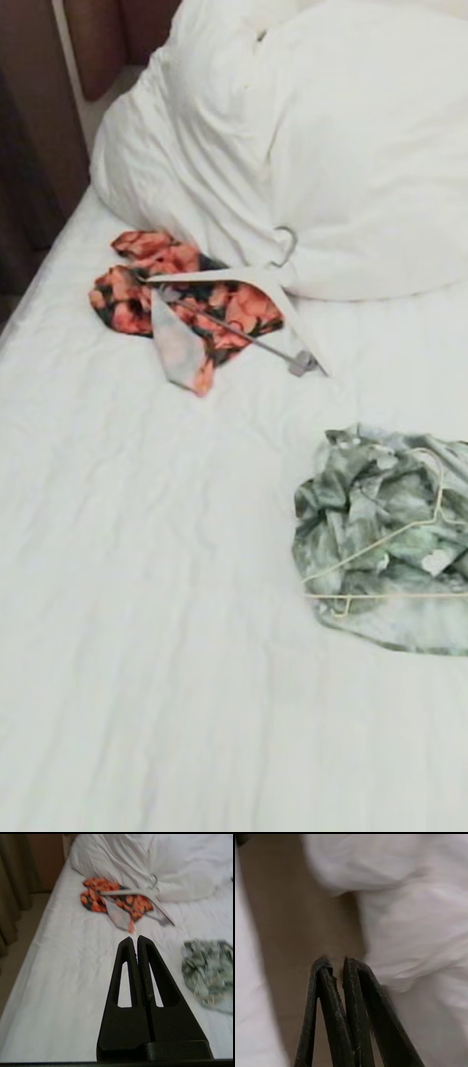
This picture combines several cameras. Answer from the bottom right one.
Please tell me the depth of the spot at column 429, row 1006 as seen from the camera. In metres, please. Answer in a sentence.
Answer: The picture puts the spot at column 429, row 1006 at a depth of 0.855 metres.
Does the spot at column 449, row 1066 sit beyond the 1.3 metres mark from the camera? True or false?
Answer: false
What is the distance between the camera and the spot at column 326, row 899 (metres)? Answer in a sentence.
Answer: In this image, the depth of the spot at column 326, row 899 is roughly 1.501 metres.
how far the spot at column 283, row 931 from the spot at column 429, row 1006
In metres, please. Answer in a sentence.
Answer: A string stretched from the spot at column 283, row 931 to the spot at column 429, row 1006 would measure 0.709 metres.
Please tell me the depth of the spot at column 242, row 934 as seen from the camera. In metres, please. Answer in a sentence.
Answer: The camera is separated from the spot at column 242, row 934 by 0.662 metres.
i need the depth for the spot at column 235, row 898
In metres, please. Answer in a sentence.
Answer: The z-distance from the camera to the spot at column 235, row 898 is 0.700 metres.
